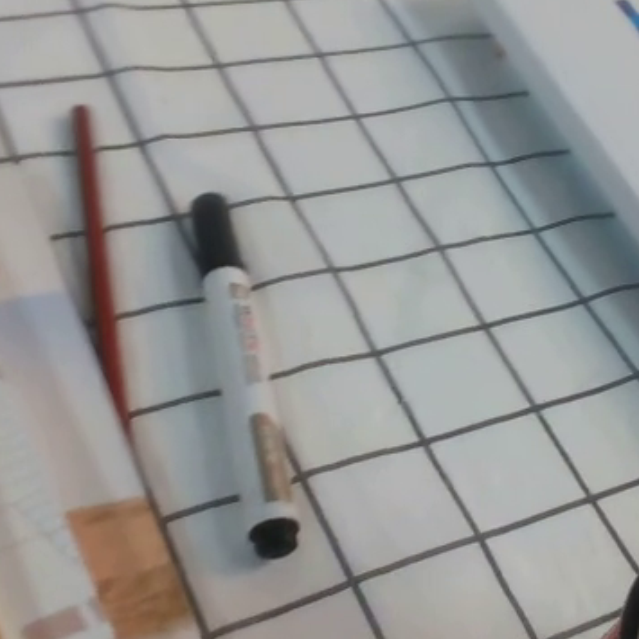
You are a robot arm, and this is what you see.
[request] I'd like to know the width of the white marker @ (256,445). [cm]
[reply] 1.5cm
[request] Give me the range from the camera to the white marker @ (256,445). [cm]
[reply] 33.9cm
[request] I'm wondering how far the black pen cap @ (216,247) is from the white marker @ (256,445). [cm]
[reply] 8.4cm
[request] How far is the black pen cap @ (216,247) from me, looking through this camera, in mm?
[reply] 384mm
